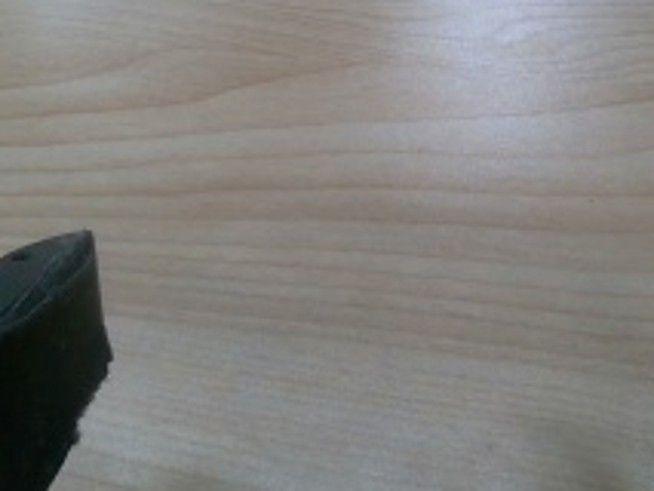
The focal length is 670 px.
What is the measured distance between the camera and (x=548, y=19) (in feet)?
0.63

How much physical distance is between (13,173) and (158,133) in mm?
36

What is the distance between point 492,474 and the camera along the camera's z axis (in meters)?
0.12

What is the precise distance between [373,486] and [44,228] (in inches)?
3.64

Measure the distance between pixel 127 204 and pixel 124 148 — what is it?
19 millimetres

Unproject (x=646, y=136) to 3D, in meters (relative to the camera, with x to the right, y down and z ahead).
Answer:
(0.079, -0.027, 0.164)

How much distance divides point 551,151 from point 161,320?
0.10 m

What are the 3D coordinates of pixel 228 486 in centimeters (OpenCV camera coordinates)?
(-1.7, 4.1, 11.6)

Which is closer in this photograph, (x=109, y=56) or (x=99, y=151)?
(x=99, y=151)

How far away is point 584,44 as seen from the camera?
0.19 metres

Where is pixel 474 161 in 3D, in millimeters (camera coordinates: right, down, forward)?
(35, -20, 159)

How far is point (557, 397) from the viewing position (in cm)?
12.4

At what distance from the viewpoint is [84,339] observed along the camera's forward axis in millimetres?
87

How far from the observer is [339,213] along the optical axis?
15.1 cm

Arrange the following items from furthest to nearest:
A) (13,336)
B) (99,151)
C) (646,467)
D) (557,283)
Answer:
(99,151)
(557,283)
(646,467)
(13,336)

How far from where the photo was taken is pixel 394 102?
0.17 metres

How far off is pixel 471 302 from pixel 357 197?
0.04 meters

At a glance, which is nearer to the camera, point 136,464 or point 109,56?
point 136,464

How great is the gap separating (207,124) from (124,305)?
0.06m

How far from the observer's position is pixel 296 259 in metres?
0.14

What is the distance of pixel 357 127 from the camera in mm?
168

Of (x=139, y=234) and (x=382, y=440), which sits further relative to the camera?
(x=139, y=234)

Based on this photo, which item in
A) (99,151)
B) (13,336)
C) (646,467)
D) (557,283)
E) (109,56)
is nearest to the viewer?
(13,336)
